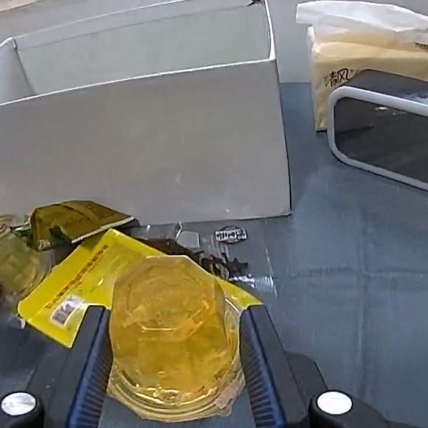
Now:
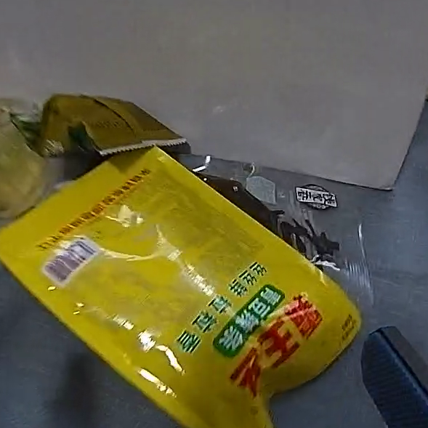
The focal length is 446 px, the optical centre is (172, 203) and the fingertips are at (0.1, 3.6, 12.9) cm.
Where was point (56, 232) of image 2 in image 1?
[54, 297]
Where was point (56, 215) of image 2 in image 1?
[53, 286]
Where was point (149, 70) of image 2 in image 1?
[95, 177]
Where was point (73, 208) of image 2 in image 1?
[63, 280]
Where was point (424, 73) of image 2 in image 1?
[279, 129]
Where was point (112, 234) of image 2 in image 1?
[89, 290]
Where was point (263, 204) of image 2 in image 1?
[188, 250]
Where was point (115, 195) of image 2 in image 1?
[87, 266]
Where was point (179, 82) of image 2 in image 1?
[116, 180]
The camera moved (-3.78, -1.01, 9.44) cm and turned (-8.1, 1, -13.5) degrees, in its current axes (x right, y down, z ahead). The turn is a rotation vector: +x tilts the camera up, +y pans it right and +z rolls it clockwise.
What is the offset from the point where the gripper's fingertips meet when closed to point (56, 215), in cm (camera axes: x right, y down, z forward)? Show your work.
In image 1: (53, 286)
Lens distortion: too large to triangulate
Depth by eye: about 17.3 cm
Right of the camera = (x - centre x) * depth / focal length = (56 - 172) * 17.3 / 446 = -4.5 cm
Down from the camera = (y - centre y) * depth / focal length = (215 - 203) * 17.3 / 446 = 0.5 cm
Offset = (right, down, depth) - fingertips = (-4.5, 0.5, 17.3) - (0.1, 3.6, 12.9) = (-4.6, -3.1, 4.4) cm
Between the fingers? no
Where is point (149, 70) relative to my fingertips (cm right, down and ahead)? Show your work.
In image 1: (95, 177)
Lens distortion: small
With the camera's turn undone = (95, 177) rotated by (8.1, -1, 13.5) degrees = (101, 94)
Shift in x = 101 - 149 = -48 px
Pixels from centre = 101 - 172 = -71 px
Depth = (focal length * move right - pixels from centre * move ahead) / shift = (446 * (-3.78) - (-71) * 9.44) / (-48) = (-1685.88 - (-670.24)) / (-48) = -1015.64 / (-48) = 21.2 cm
Right of the camera: about -1.1 cm
Down from the camera: about -6.5 cm
Offset = (right, down, depth) - fingertips = (-1.1, -6.5, 21.2) - (0.1, 3.6, 12.9) = (-1.2, -10.1, 8.3) cm
Between the fingers? no
